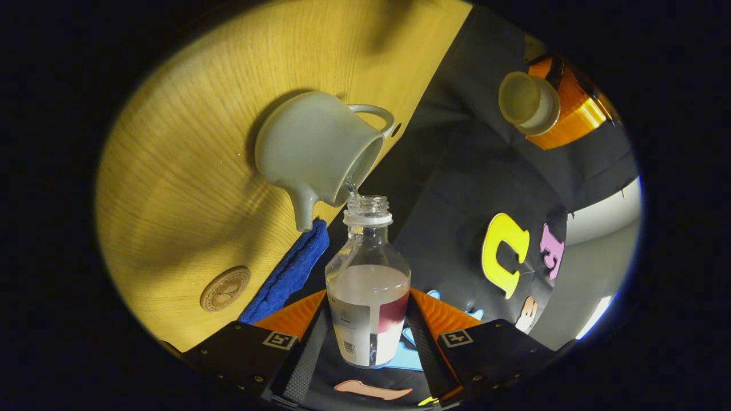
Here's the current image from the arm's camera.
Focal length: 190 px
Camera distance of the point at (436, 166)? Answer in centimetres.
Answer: 55.9 centimetres
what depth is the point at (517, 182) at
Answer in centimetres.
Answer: 61.3 centimetres
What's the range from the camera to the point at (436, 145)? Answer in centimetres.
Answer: 59.8 centimetres
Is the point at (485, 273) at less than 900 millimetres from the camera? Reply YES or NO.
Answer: YES
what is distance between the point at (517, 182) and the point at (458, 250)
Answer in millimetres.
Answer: 511 millimetres
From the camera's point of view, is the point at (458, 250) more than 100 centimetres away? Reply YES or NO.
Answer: NO
